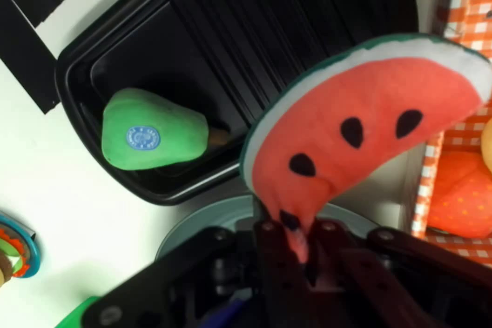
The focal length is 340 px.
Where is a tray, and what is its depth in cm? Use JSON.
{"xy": [188, 60], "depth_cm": 26.9}
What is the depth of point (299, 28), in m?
0.24
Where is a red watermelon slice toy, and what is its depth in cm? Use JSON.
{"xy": [361, 121], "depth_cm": 11.7}
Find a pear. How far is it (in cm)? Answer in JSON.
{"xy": [151, 130], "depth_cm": 23.1}
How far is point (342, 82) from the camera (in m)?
0.12
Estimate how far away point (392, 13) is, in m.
0.20
